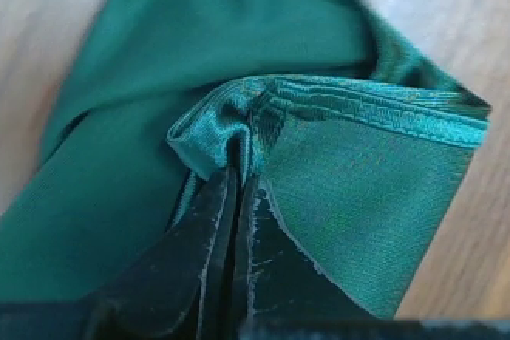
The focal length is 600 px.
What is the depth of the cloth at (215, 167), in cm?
15.8
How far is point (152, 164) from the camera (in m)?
0.140
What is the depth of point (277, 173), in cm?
14.9
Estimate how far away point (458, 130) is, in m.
0.157
